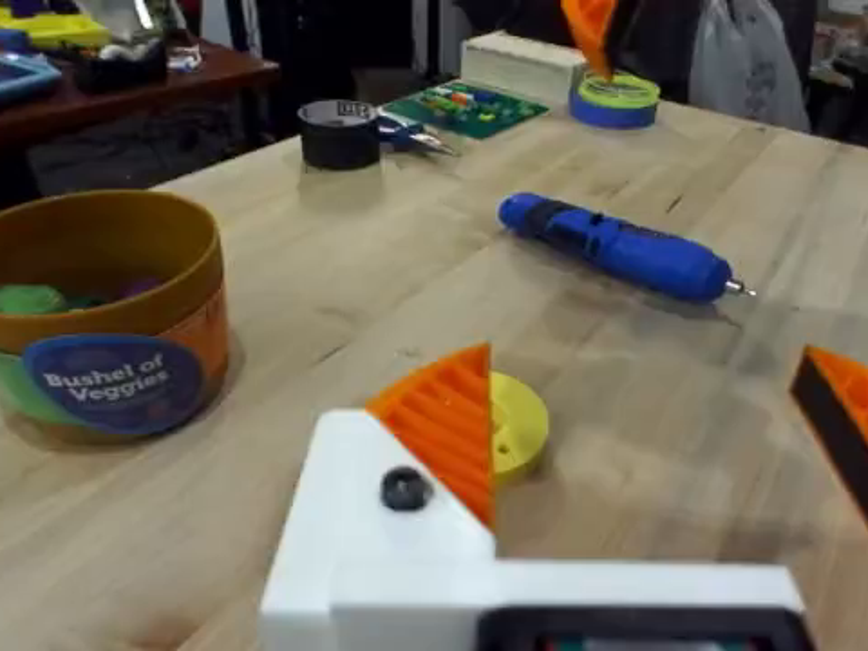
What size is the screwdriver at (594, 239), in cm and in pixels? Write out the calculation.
True size ≈ 23.1 cm
Edges: (499, 208), (755, 293)
Apparent size = √((755 − 499)² + (293 − 208)²) = 270 px
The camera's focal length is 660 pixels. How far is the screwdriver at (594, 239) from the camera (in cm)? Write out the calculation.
Distance from the camera = focal length × true size / apparent size = 660 × 23.1 / 270 = 56.5 cm
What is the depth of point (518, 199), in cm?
59.6
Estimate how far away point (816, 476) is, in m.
0.38
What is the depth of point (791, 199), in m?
0.70
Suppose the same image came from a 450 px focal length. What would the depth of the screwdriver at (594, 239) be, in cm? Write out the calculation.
Distance from the camera = focal length × true size / apparent size = 450 × 23.1 / 270 = 38.5 cm
